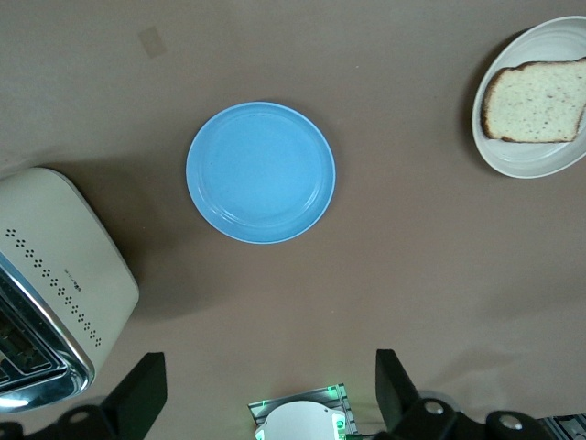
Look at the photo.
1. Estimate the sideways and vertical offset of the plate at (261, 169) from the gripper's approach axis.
38 mm to the left and 108 mm up
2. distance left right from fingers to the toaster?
252 mm to the left
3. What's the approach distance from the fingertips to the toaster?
Roughly 238 mm
